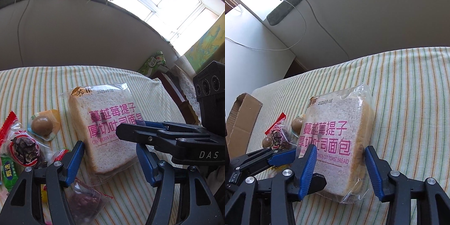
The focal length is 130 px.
Let me know the depth of the open cardboard box seen at 242,121. Use inches. -> roughly 11.1 inches
Let me know the depth of the surface at 331,170. Use inches. -> roughly 4.0 inches
Let me know the depth of the surface at 358,146. Use inches. -> roughly 3.9 inches
Let me know the depth of the surface at 375,45. Use inches. -> roughly 19.5 inches
Let me know the depth of the surface at 309,100. Use inches. -> roughly 8.9 inches
Let me know the depth of the surface at 348,100. Use inches. -> roughly 4.6 inches
